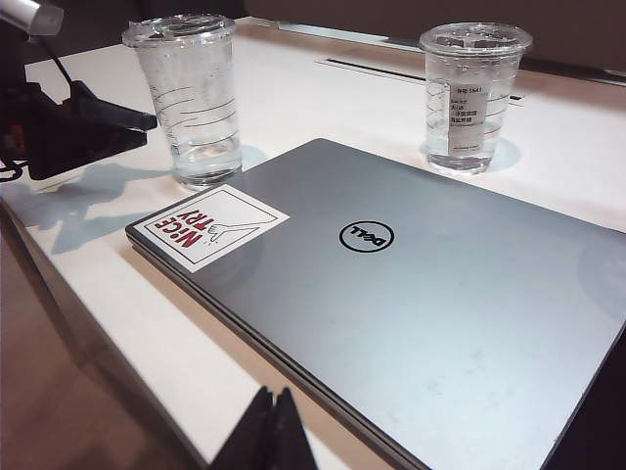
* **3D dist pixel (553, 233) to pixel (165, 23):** 35 centimeters
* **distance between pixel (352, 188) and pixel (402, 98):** 30 centimeters
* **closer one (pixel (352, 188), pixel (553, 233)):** Pixel (553, 233)
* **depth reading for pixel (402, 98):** 62 centimeters
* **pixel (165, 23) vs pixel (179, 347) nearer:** Pixel (179, 347)
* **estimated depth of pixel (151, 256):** 33 centimeters
